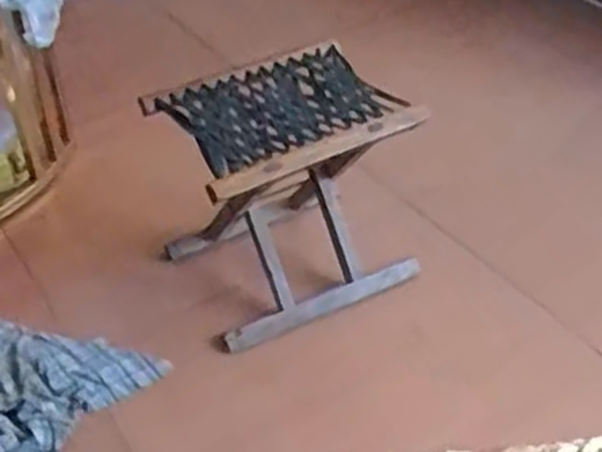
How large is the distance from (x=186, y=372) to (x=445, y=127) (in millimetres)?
651

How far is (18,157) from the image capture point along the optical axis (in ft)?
4.74

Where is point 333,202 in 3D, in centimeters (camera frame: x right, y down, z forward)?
(4.8, -3.5, 124.4)

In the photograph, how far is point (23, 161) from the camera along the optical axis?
4.793 ft

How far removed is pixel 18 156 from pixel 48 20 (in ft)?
0.83

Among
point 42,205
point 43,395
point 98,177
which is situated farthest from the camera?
point 98,177

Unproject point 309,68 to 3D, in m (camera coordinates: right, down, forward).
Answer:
(0.012, -0.231, 1.223)

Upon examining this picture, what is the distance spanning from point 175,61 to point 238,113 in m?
0.72

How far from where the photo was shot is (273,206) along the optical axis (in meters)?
1.36

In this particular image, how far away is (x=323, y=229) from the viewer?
1365 millimetres

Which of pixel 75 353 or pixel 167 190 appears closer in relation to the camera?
pixel 75 353

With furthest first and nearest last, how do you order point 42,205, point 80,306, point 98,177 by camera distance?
point 98,177, point 42,205, point 80,306

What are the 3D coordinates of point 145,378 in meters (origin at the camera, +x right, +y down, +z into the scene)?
(-0.214, 0.209, 1.155)

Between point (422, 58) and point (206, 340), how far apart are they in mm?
1292

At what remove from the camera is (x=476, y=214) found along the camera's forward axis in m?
1.41

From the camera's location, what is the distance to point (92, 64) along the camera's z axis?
1.58 metres

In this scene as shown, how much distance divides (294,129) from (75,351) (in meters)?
0.44

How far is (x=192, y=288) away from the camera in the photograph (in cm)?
126.9

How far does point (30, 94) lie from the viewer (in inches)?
58.48

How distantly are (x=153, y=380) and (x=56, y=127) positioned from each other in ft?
1.98

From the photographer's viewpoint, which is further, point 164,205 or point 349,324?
point 164,205

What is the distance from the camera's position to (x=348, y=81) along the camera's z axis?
3.897ft
